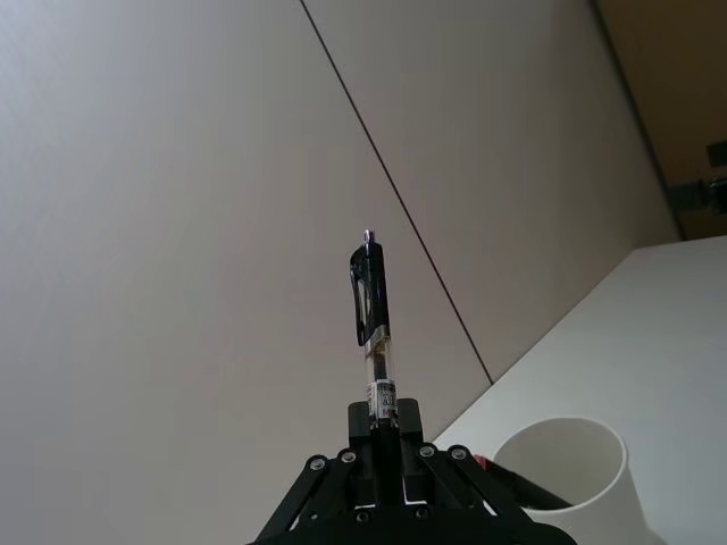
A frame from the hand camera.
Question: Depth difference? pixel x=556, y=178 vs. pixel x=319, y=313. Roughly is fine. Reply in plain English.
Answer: Just about 223 mm.

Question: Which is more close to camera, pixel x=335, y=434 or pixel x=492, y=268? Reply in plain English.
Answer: I'd say pixel x=335, y=434.

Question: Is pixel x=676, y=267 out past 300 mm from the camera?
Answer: Yes

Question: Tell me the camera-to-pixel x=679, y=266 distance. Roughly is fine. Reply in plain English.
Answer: 688 mm or so.

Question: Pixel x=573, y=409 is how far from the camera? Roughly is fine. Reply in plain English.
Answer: It's about 495 mm away.

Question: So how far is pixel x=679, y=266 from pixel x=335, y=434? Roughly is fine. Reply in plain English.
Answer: It's about 584 mm.

